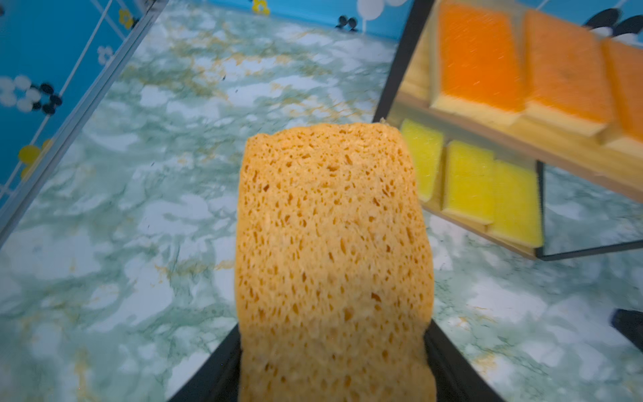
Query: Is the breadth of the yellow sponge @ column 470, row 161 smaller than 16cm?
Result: Yep.
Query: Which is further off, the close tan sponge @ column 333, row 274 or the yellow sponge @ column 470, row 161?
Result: The yellow sponge.
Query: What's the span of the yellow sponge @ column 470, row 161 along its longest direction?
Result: ~11.4cm.
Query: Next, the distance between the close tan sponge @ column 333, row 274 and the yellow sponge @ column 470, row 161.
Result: ~35.4cm.
